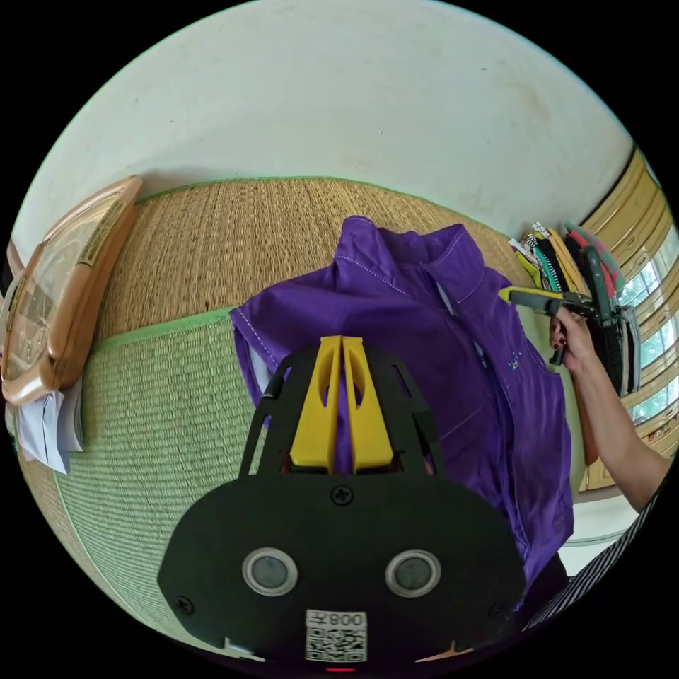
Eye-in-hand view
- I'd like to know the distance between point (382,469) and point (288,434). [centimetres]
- 3.7 centimetres.
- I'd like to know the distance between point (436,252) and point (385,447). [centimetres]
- 41.5 centimetres.
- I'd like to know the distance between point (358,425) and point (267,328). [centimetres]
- 16.0 centimetres.
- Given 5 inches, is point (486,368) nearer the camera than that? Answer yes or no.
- No.
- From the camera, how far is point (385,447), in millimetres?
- 67 millimetres.
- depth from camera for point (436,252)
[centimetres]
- 35.9 centimetres.
